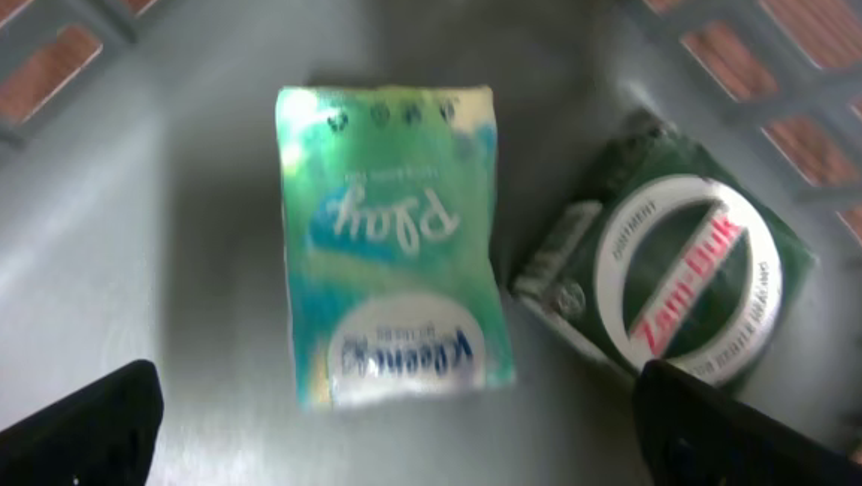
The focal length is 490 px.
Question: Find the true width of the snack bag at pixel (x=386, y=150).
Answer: 48 mm

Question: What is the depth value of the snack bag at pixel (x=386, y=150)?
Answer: 113 mm

